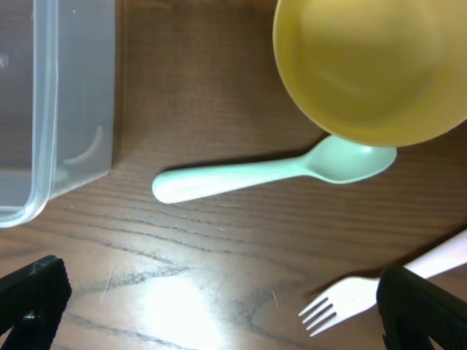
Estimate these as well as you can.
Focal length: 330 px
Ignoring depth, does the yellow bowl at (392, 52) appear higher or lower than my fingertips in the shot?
Higher.

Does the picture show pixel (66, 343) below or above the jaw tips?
Below.

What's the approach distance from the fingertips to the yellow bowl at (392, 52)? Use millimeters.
Roughly 149 mm.

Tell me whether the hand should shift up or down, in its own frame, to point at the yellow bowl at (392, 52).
Up.

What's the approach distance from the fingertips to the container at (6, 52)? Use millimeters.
Roughly 175 mm.

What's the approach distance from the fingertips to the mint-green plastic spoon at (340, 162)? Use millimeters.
Roughly 123 mm.

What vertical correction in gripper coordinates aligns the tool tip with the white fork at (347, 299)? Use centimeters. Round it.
Down: 10 cm.

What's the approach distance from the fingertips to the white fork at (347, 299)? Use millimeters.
Roughly 94 mm.

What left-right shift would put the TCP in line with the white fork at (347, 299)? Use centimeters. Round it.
Right: 9 cm.

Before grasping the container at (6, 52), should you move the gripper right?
No.

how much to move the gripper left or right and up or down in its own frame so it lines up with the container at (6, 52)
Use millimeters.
Left: 154 mm / up: 49 mm.

